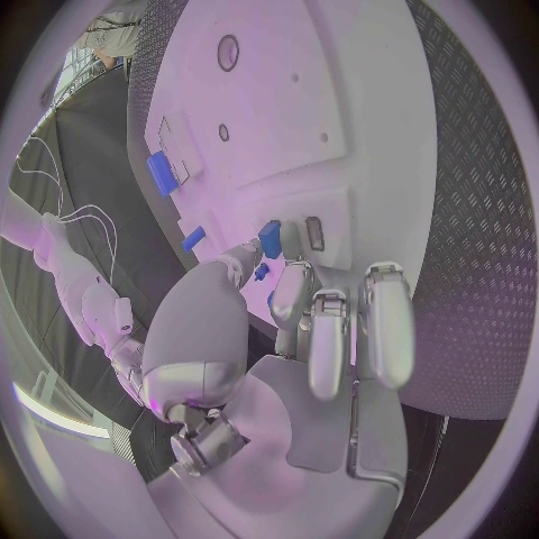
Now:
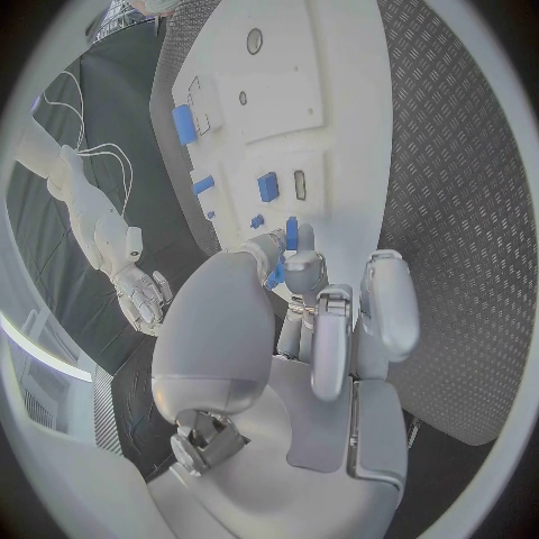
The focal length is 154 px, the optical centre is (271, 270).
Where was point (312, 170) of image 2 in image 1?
[332, 214]
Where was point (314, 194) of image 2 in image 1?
[336, 243]
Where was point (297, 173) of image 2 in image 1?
[309, 220]
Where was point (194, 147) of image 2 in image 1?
[178, 197]
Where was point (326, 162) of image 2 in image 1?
[350, 203]
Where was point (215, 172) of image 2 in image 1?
[204, 222]
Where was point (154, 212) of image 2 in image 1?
[150, 262]
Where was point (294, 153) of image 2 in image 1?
[304, 195]
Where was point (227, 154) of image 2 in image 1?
[215, 202]
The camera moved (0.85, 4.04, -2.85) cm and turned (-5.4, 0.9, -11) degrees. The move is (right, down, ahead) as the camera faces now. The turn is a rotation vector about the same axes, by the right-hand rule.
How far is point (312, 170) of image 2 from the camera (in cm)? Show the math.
Same point in image 1: (332, 214)
Lens distortion: too large to triangulate
Depth: about 11.9 cm
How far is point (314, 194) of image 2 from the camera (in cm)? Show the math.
Same point in image 1: (336, 243)
Lens distortion: too large to triangulate
Depth: about 13.1 cm
